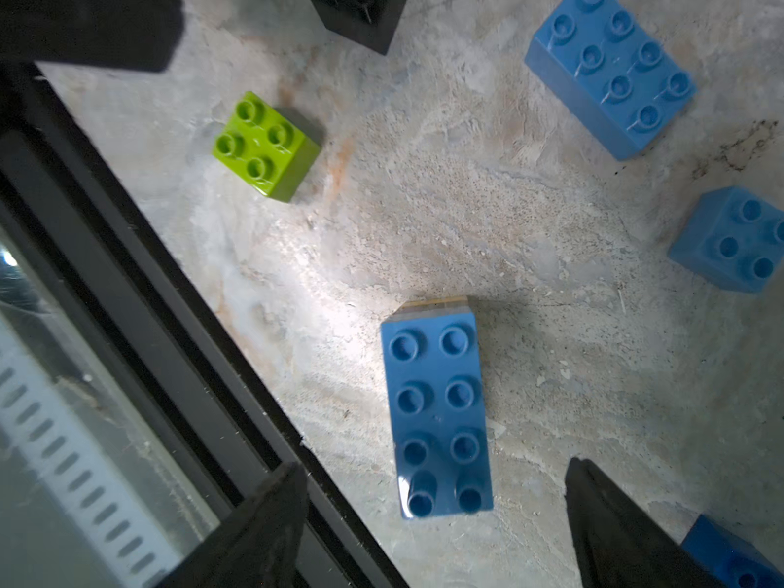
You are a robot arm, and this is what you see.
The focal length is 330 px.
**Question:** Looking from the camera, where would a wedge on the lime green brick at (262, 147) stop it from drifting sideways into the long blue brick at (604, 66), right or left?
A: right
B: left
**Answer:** A: right

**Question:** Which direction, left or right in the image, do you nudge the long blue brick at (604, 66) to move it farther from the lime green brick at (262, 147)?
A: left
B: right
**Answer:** B: right

